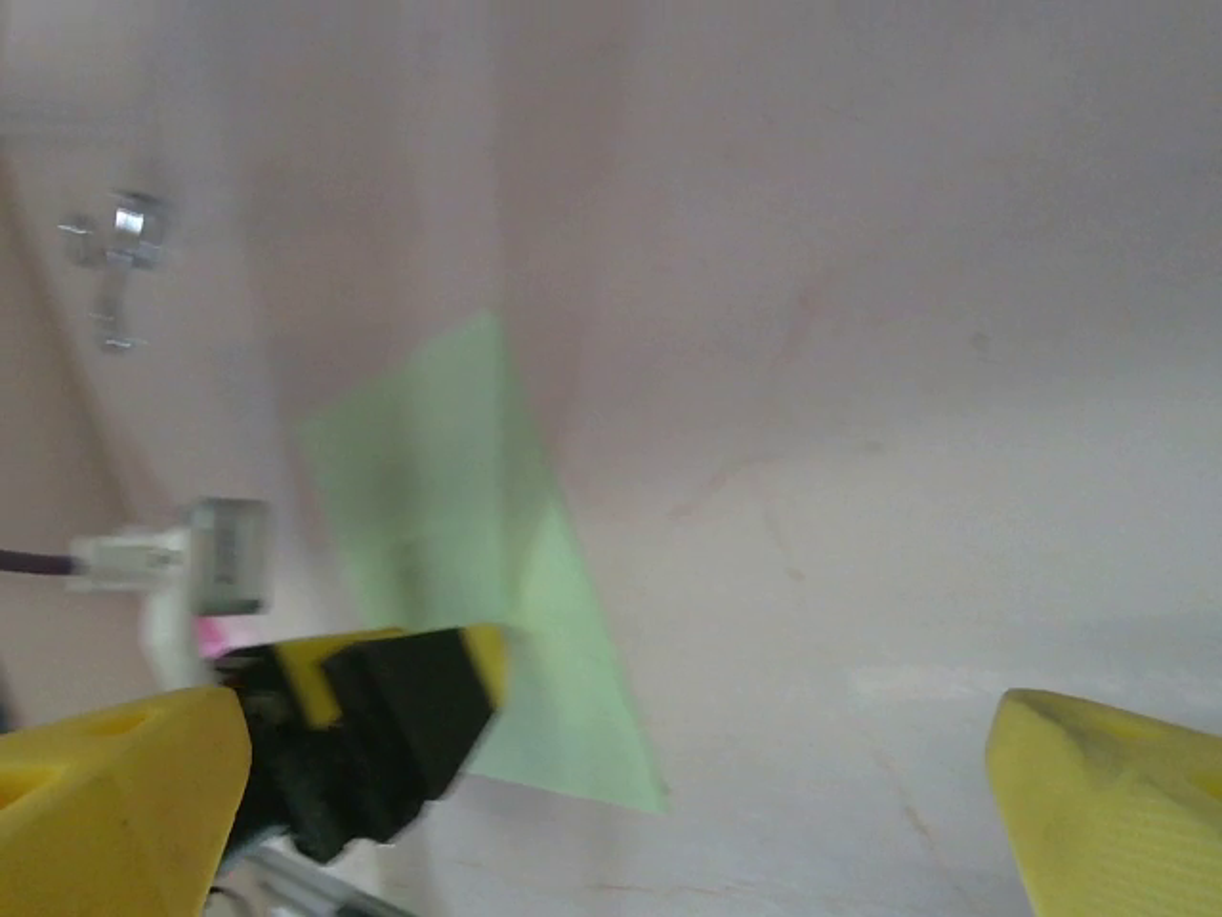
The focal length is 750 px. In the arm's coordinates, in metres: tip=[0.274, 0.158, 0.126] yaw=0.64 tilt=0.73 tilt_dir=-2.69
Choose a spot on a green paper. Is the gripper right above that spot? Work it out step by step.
Green paper: at (443, 505)
Spot straight below the gripper: (941, 478)
Error right in the image ≈ -0.201 m
Error up in the image ≈ -0.065 m
Image right, in the arm's axes = (cos(yaw), sin(yaw)) = (cos(0.64), sin(0.64)) = (0.802, 0.597)
Image up, in the arm's axes = (-sin(yaw), cos(yaw)) = (-0.597, 0.802)
Move = error right × image right + error up × image up = -0.201 × (0.802, 0.597) + (-0.065) × (-0.597, 0.802) = (-0.122, -0.172) m
Target = tip + move = (0.274, 0.158) + (-0.122, -0.172) = (0.152, -0.014) m
Distance to move = √((-0.122)² + (-0.172)²) = 0.211 m
Lined up (within 0.02 m)? 0.211 ≥ 0.02, so no
